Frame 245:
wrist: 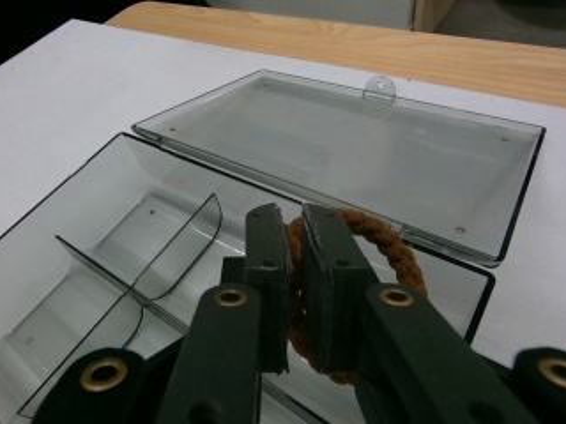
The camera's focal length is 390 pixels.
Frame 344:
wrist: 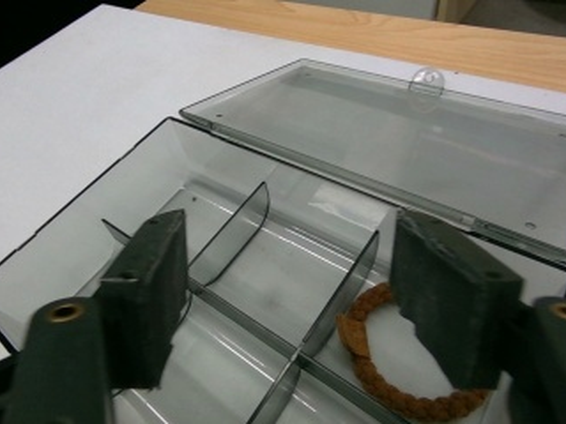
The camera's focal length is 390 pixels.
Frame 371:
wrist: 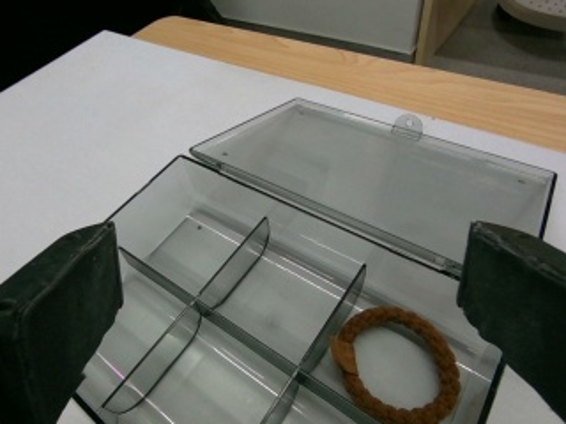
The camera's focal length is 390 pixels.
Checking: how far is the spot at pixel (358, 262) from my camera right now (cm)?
19.4
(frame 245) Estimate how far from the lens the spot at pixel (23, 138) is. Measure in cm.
29.4
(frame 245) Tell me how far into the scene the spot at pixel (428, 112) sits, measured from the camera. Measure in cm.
23.2
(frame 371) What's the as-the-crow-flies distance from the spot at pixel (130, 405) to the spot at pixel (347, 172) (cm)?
18.3
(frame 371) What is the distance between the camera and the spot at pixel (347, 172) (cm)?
25.8
